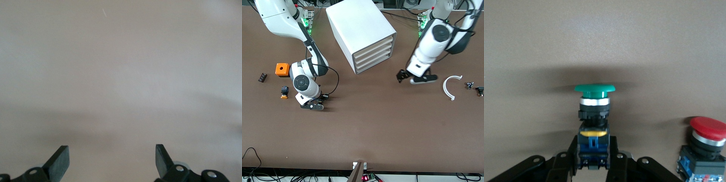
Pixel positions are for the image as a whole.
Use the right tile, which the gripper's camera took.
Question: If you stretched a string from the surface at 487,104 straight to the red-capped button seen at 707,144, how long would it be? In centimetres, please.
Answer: It's about 23.8 cm.

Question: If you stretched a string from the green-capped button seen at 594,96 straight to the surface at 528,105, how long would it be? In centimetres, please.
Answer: It's about 8.4 cm.

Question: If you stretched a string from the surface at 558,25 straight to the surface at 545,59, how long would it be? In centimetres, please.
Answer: It's about 3.6 cm.

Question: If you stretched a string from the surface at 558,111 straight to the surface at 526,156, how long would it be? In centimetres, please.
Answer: It's about 7.1 cm.

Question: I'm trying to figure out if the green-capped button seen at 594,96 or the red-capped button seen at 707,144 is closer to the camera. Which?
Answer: The green-capped button sits closer.

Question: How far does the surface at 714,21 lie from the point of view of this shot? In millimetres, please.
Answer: Estimated at 147 mm.

